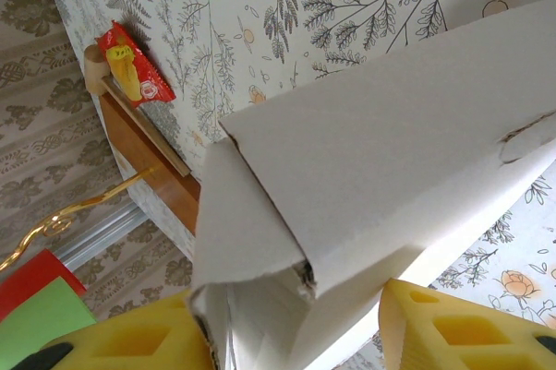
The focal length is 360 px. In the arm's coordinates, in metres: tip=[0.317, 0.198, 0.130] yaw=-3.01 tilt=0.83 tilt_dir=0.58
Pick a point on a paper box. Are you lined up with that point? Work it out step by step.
Paper box: at (364, 177)
Going straight down, the gripper lands at: (489, 107)
Error right in the picture ≈ 0.004 m
Error up in the picture ≈ 0.039 m (measured in the arm's xy plane; from this camera angle, the point appears below the landing spot)
Picture right, in the arm's axes = (cos(yaw), sin(yaw)) = (cos(-3.01), sin(-3.01)) = (-0.991, -0.131)
Picture up, in the arm's axes = (-sin(yaw), cos(yaw)) = (0.131, -0.991)
Move = error right · picture right + error up · picture up = 0.004 · (-0.991, -0.131) + 0.039 · (0.131, -0.991) = (0.001, -0.039) m
New position = tip + move = (0.317, 0.198) + (0.001, -0.039) = (0.318, 0.159) m
Length of the move = √(0.001² + (-0.039)²) = 0.039 m
Lined up (within 0.02 m)? 0.039 ≥ 0.02, so no
